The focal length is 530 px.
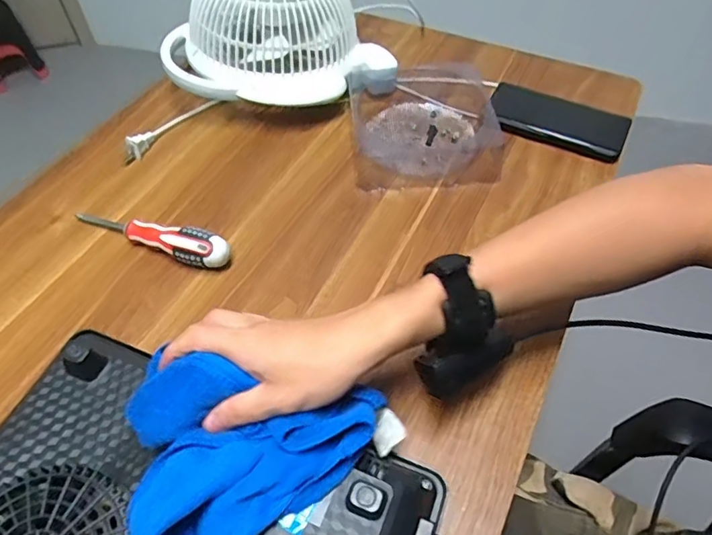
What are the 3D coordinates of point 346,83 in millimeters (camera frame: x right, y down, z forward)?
(-12, -235, 677)

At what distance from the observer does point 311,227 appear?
0.566 meters

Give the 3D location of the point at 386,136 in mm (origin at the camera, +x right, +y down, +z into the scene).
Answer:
(38, -164, 662)

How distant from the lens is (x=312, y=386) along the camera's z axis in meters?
0.340

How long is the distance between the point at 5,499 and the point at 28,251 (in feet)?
0.947

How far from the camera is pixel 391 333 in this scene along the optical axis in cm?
34.2

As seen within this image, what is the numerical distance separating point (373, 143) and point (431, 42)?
325mm

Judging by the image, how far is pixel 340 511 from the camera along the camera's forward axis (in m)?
0.347

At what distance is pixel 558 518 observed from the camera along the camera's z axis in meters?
0.542

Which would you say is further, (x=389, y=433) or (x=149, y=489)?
(x=389, y=433)

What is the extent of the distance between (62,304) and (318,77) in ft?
1.276

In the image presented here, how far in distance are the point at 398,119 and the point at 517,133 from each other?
150 mm

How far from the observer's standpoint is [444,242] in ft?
1.848

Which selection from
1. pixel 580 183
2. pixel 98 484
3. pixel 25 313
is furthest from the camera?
pixel 580 183

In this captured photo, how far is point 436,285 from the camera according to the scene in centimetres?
35.0

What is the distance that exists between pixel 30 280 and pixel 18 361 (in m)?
0.093

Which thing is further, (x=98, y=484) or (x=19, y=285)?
(x=19, y=285)

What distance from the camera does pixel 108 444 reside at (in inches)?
15.39

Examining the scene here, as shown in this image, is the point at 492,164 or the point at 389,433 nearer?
the point at 389,433

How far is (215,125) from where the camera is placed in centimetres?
69.0

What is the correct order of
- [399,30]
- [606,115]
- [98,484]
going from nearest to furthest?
[98,484] < [606,115] < [399,30]

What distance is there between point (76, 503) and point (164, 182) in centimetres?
37.2

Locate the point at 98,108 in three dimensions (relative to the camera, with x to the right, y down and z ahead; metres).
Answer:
(-1.077, -0.664, 2.224)
